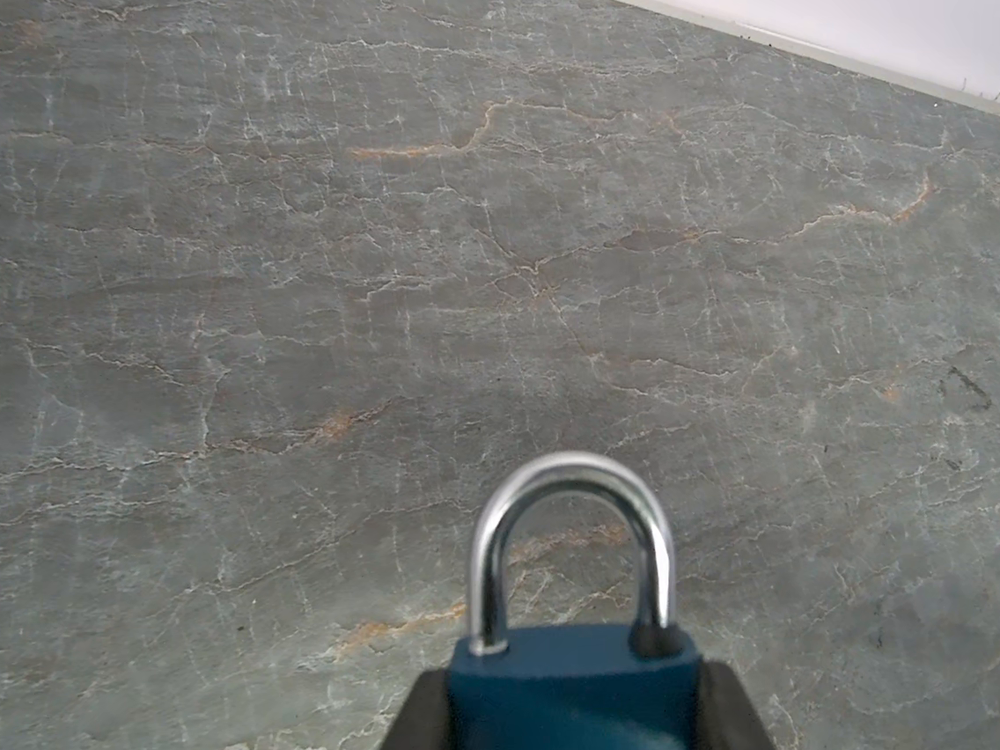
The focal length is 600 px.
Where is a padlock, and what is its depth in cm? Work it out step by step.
Location: (570, 701)
Opposite edges: (448, 678), (696, 678)
Size in the image = 696 − 448 = 248 px
True size ≈ 3.6 cm
Distance from the camera = focal length × true size ÷ size in the image = 600 × 3.6 ÷ 248 = 8.7 cm
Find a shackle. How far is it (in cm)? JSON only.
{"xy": [570, 470], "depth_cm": 8.8}
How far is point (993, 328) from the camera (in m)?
0.493
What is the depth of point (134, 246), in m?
0.322
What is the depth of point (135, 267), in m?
0.318
